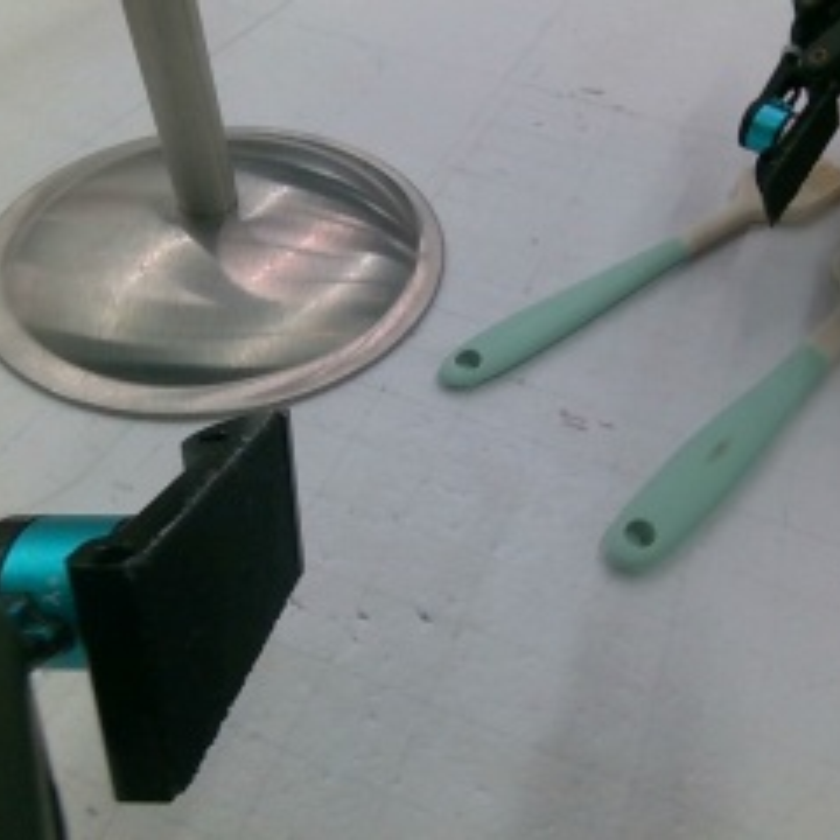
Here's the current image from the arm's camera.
### If this photo were rotated 90 degrees counterclockwise, would the mint-handled cream spatula at [519, 337] end up below or above the handle at [705, 467]?
below

### Of the mint-handled cream spatula at [519, 337] and the handle at [705, 467], how many sit further left in the photo than the handle at [705, 467]: one or none?
one

